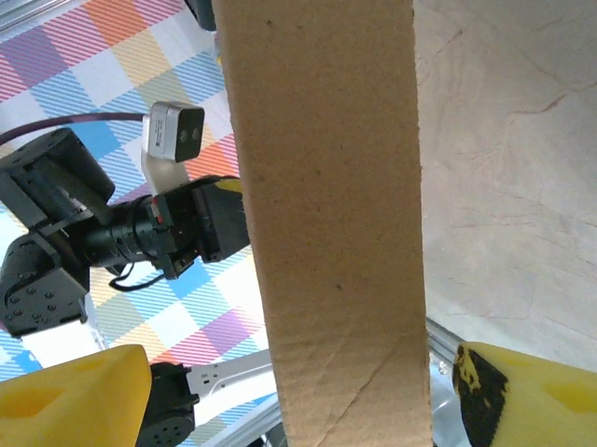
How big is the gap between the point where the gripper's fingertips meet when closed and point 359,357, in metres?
0.01

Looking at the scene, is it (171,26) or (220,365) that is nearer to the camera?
(220,365)

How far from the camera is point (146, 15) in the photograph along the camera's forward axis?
29.09 inches

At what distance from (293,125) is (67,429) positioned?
69mm

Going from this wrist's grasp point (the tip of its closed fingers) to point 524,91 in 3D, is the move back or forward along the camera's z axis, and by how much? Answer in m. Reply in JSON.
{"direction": "forward", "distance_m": 0.066}

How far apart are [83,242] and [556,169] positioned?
34.2 cm

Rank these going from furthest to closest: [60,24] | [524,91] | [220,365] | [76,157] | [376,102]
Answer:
[60,24]
[220,365]
[76,157]
[524,91]
[376,102]

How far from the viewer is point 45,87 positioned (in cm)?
71.3

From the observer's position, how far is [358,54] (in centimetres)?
7.2

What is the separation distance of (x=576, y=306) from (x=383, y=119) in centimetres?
20.4

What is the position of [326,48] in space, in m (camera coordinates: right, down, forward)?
(0.006, -0.035, 0.072)

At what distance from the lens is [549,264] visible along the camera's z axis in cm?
20.6

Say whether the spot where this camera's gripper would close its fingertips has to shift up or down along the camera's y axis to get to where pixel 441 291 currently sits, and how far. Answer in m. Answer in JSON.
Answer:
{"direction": "down", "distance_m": 0.032}

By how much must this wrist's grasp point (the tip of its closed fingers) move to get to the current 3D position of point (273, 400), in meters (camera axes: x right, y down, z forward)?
(-0.051, 0.390, 0.786)

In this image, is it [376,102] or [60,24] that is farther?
[60,24]

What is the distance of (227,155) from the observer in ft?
2.68

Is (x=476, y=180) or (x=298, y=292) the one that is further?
(x=476, y=180)

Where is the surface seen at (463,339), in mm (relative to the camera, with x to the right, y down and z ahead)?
(179, 122, 386)

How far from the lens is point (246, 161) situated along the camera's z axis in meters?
0.08

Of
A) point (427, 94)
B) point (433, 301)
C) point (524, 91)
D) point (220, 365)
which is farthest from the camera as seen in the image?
point (220, 365)

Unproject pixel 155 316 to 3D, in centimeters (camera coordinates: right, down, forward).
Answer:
(-31.0, 20.4, 81.5)

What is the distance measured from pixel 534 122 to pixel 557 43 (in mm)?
36

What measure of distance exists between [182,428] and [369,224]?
48.4 centimetres

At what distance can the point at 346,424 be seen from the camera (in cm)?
9.5

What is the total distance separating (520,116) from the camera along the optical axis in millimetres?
168

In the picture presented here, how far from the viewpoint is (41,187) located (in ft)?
0.90

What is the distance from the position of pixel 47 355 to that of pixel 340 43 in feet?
1.27
